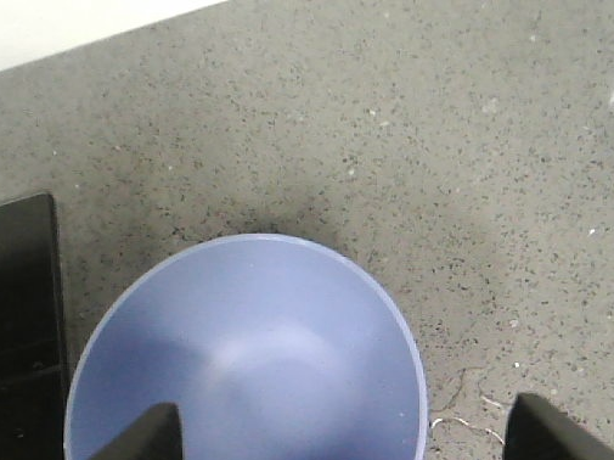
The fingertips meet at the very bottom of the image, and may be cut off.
How far is the light blue bowl at <248, 402> from where the fingertips are? Roughly is fine. 202 millimeters
